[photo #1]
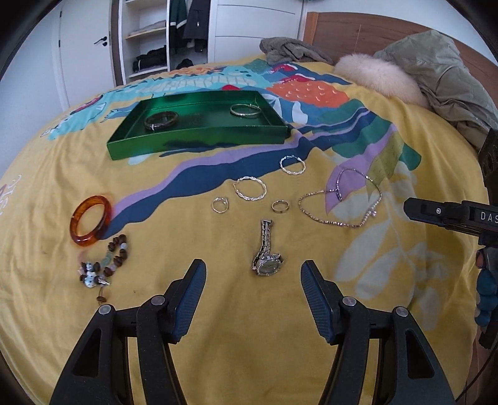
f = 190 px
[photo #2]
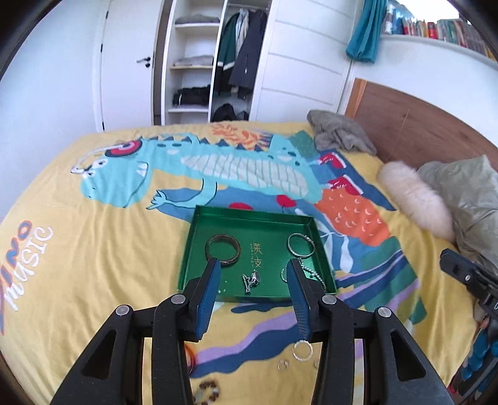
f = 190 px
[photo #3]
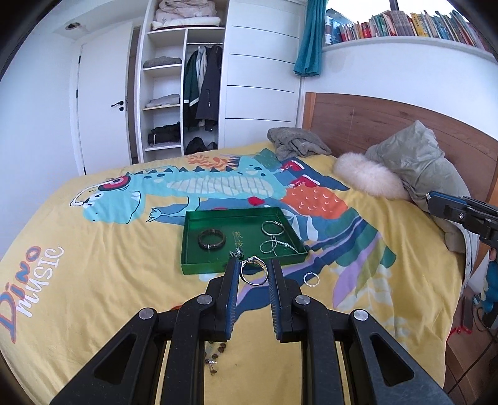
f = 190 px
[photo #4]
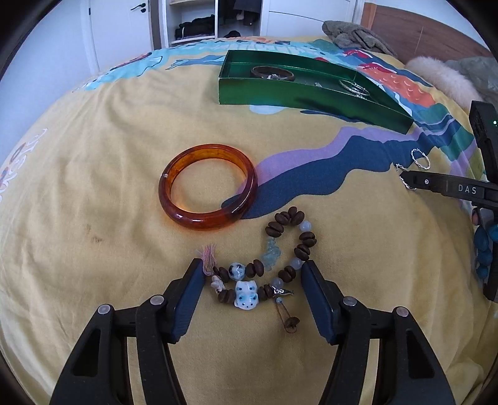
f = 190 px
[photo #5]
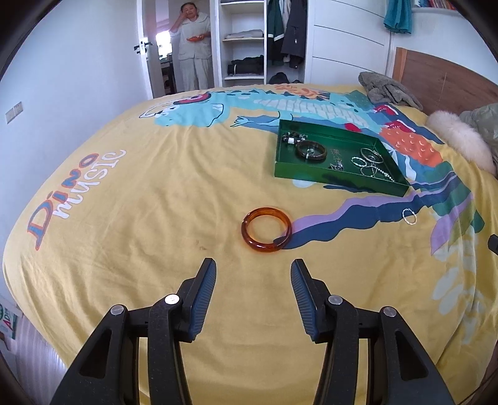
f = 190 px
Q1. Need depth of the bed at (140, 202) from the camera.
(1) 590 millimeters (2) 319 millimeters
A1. (2)

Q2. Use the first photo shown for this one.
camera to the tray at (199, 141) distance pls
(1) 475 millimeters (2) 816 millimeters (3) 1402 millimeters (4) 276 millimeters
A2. (4)

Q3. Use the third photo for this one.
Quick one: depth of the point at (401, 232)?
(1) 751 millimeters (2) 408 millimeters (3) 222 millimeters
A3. (2)

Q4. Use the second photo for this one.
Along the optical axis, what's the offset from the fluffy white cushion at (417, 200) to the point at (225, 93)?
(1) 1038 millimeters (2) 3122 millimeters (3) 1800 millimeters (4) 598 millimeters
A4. (1)

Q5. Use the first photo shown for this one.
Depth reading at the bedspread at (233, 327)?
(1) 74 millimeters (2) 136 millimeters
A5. (2)

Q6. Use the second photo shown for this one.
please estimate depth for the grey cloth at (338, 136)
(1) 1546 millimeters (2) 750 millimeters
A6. (2)

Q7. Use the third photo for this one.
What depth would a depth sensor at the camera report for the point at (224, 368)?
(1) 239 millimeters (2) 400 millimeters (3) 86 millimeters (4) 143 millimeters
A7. (1)

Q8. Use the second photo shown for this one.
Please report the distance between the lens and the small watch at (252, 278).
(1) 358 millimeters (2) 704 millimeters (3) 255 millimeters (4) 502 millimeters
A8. (1)

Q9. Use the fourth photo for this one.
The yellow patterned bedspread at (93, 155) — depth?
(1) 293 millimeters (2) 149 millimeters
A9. (2)

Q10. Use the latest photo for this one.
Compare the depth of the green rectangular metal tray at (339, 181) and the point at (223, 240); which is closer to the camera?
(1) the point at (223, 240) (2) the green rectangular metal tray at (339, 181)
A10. (1)

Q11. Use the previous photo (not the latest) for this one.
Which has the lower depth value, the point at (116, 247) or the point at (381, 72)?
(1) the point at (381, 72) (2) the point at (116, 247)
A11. (2)

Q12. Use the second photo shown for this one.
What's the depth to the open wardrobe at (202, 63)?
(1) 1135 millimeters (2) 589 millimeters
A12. (1)

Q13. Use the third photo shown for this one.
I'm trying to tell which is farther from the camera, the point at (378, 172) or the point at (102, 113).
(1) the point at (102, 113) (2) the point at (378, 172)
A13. (1)

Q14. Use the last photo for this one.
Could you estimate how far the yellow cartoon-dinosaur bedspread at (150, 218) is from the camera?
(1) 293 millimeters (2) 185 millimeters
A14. (1)

